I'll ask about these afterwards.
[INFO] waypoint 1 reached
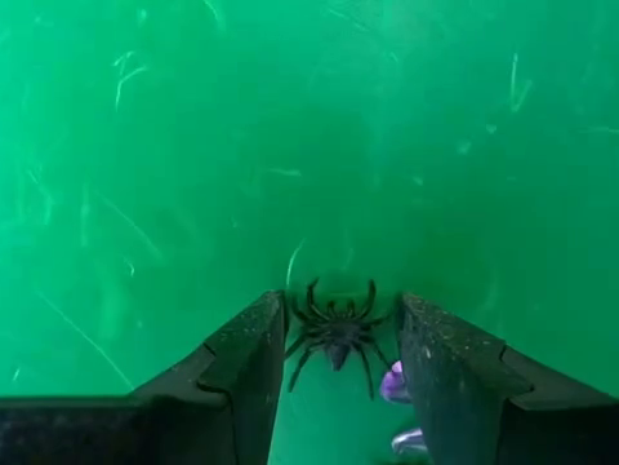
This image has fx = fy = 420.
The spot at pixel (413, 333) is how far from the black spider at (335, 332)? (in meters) Best guess: 0.021m.
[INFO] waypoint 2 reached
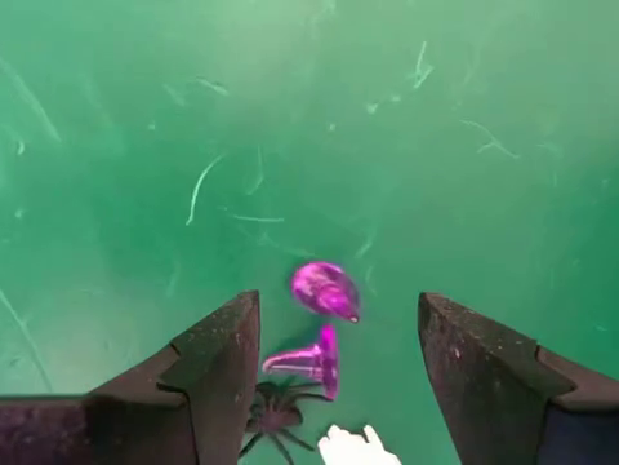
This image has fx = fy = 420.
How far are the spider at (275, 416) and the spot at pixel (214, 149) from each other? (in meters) It comes to 0.082m.
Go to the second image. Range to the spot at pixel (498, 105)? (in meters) Close to 0.131m.
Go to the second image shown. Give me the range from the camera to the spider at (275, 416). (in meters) That's 0.128m.
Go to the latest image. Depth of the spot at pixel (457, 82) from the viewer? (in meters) Depth: 0.124m.
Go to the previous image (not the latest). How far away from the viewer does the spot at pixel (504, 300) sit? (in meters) Somewhere near 0.104m.
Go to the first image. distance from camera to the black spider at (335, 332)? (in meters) Its depth is about 0.104m.
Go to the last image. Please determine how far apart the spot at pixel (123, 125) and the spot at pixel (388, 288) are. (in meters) About 0.090m apart.
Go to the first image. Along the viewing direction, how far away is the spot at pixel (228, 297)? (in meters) Around 0.101m.
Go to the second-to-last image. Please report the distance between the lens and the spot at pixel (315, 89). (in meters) I'd estimate 0.092m.
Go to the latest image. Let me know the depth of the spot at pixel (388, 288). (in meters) Depth: 0.135m.
